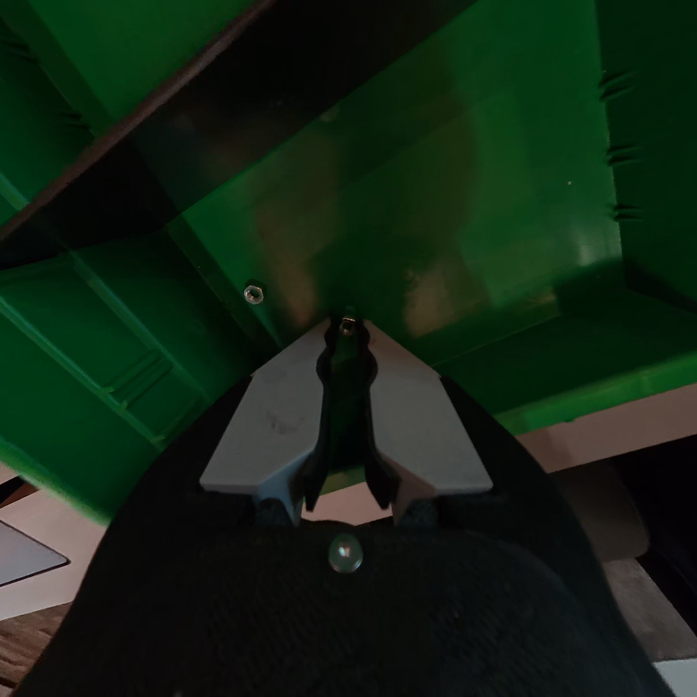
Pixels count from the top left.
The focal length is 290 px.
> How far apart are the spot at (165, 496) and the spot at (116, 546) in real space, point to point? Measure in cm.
1.0
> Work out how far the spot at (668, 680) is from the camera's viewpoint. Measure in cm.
191.1
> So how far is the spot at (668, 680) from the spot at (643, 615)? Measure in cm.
76.2
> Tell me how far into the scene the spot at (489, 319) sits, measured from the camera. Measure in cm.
15.4
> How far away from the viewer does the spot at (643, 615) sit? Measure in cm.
169.7
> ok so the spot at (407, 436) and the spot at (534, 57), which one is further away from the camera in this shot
spot at (534, 57)
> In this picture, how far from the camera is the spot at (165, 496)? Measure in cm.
6.1
